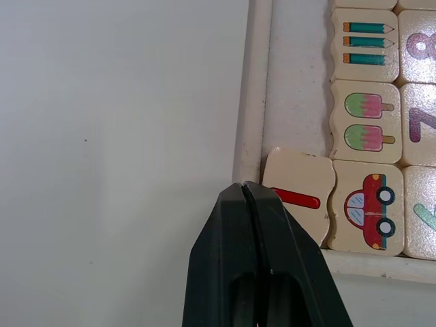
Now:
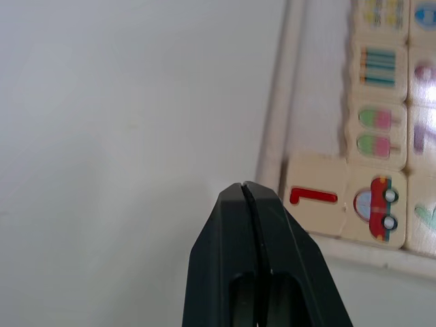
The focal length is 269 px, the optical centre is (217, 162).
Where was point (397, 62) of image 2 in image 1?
[386, 31]
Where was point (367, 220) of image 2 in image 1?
[361, 226]
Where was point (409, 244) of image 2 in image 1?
[408, 249]
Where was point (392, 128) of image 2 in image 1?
[384, 114]
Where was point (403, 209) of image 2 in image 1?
[401, 210]
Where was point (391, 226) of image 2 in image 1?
[388, 231]
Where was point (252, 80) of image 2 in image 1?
[218, 70]
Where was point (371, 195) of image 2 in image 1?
[364, 197]
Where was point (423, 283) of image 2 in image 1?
[426, 290]
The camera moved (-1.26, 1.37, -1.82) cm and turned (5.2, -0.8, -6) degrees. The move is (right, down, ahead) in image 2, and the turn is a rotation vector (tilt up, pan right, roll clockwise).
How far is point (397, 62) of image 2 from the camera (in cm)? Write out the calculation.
Same point in image 1: (386, 31)
Lens distortion: small
Corrected for the turn = (386, 31) rotated by (-5.2, 0.8, 6) degrees = (396, 77)
Parallax in y = 77 - 62 = 15 px
Pixels from centre = 77 - 162 = -85 px
Depth = (focal length * move down - pixels from centre * move ahead) / parallax = (269 * 1.37 - (-85) * (-1.82)) / 15 = (368.53 - 154.7) / 15 = 213.83 / 15 = 14.3 cm
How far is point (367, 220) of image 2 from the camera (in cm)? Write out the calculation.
Same point in image 1: (361, 226)
Lens distortion: small
Corrected for the turn = (361, 226) rotated by (-5.2, 0.8, 6) degrees = (361, 269)
Parallax in y = 269 - 220 = 49 px
Pixels from centre = 269 - 162 = 107 px
Depth = (focal length * move down - pixels from centre * move ahead) / parallax = (269 * 1.37 - 107 * (-1.82)) / 49 = (368.53 - (-194.74)) / 49 = 563.27 / 49 = 11.5 cm
